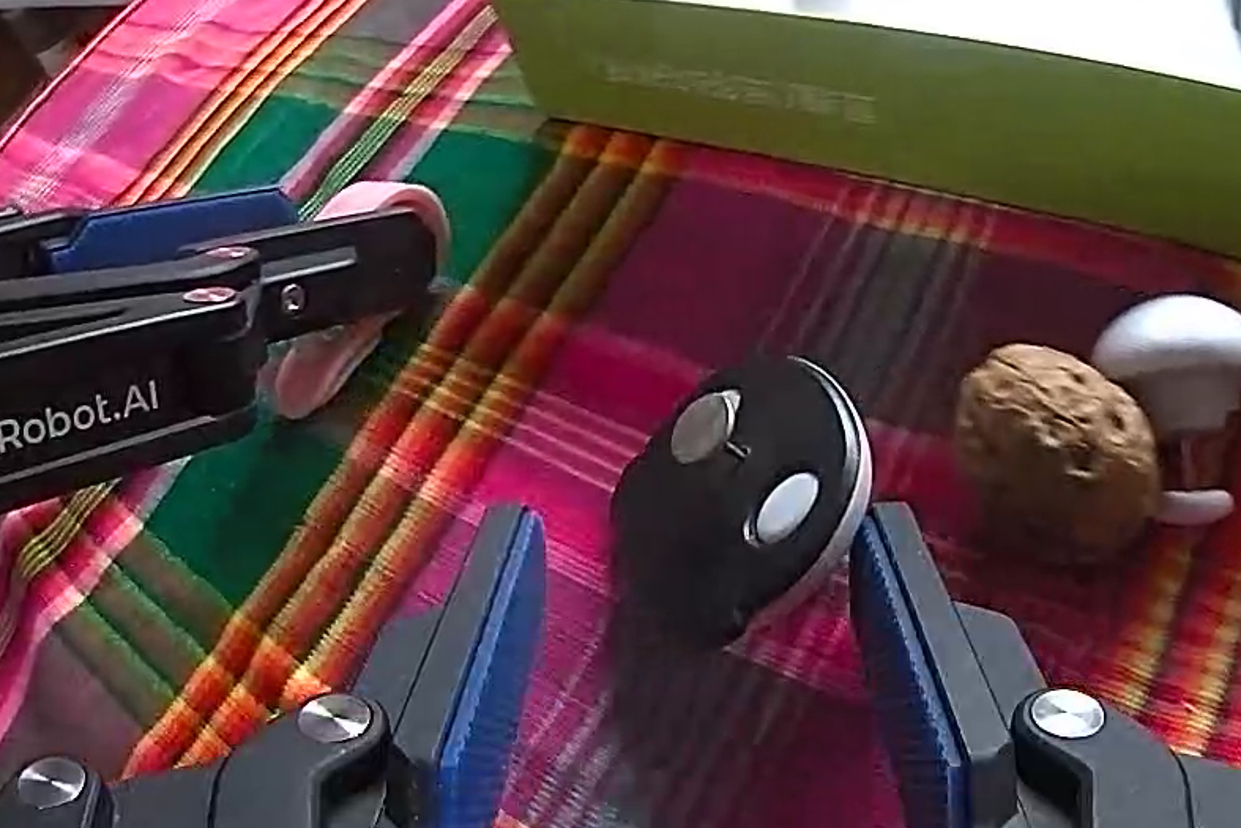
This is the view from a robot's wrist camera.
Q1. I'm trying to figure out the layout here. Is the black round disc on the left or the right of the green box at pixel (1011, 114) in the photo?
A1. Left.

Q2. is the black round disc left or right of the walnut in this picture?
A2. Left.

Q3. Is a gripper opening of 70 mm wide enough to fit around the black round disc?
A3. Yes.

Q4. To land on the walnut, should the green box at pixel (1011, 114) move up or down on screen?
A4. Down.

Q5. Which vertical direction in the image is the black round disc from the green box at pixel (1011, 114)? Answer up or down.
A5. Down.

